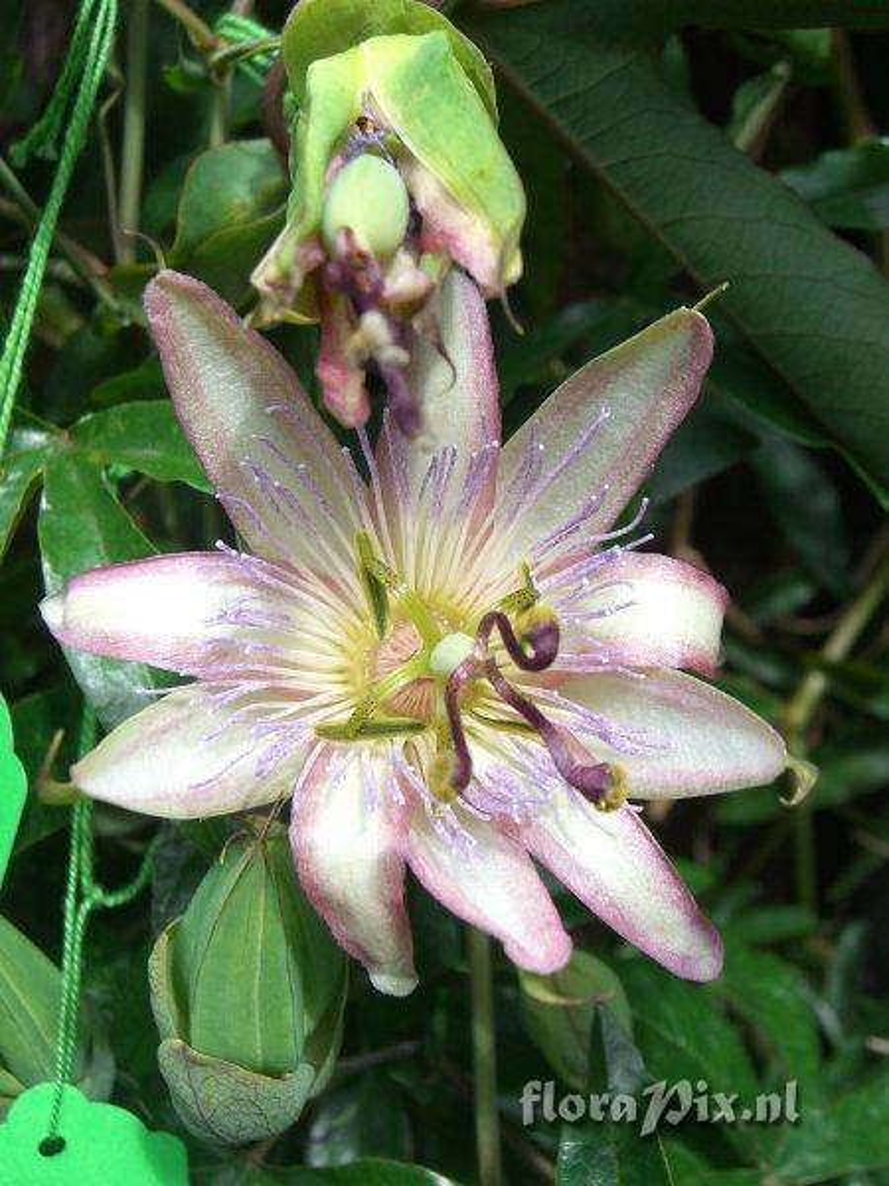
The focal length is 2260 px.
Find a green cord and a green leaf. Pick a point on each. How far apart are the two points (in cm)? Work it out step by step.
Green cord: pixel (76, 926), depth ≈ 26.8 cm
Green leaf: pixel (81, 550), depth ≈ 26.8 cm
Difference in the image plane ≈ 4.5 cm
Depth difference = 26.8 − 26.8 = 0.0 cm
Distance = √(difference in the image plane² + depth difference²) = √(4.5² + 0.0²) = 4.5 cm
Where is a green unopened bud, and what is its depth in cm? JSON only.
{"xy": [245, 995], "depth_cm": 24.5}
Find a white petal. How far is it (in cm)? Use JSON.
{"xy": [247, 423], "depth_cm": 25.0}
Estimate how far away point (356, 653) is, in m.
0.273
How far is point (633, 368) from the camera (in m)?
0.252
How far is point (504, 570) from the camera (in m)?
0.267
